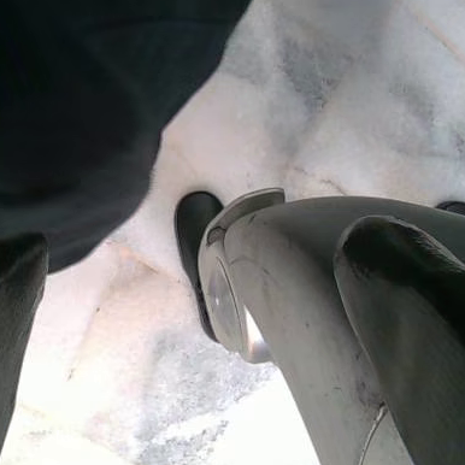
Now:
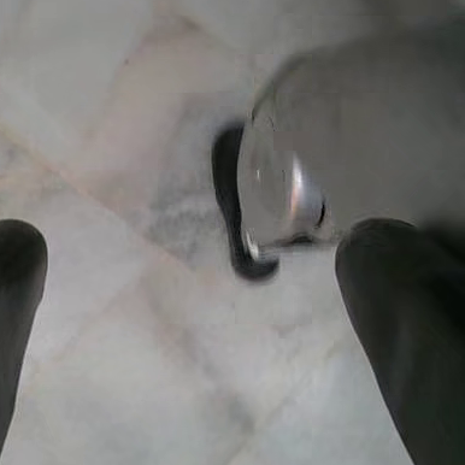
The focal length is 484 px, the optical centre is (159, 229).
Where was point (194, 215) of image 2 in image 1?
[180, 440]
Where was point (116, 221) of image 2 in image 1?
[106, 454]
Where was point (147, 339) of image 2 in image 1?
out of view
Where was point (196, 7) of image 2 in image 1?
[155, 254]
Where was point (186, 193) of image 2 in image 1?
[169, 421]
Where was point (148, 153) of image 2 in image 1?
[128, 390]
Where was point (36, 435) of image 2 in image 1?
out of view
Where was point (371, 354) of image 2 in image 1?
on the gripper
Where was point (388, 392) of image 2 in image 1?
on the gripper
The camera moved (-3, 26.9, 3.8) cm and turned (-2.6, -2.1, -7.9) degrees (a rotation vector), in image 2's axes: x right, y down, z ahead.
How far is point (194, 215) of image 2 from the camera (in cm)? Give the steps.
Match in image 1: (180, 440)
Lens distortion: small
Corrected for the turn = (180, 440) rotated by (2.6, 2.1, 7.9) degrees = (170, 417)
Parallax in y = 417 − 215 = 202 px
Pixels from centre = 417 − 229 = 188 px
Depth = (focal length × move down − pixels from centre × move ahead) / parallax = (484 × 26.9 − 188 × 3.8) / 202 = (13019.6 − 714.4) / 202 = 12305.2 / 202 = 60.9 cm
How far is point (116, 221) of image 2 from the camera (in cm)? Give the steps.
Match in image 1: (106, 454)
Lens distortion: small
Corrected for the turn = (106, 454) rotated by (2.6, 2.1, 7.9) degrees = (97, 419)
Parallax in y = 419 − 221 = 198 px
Pixels from centre = 419 − 229 = 190 px
Depth = (focal length × move down − pixels from centre × move ahead) / parallax = (484 × 26.9 − 190 × 3.8) / 198 = (13019.6 − 722) / 198 = 12297.6 / 198 = 62.1 cm
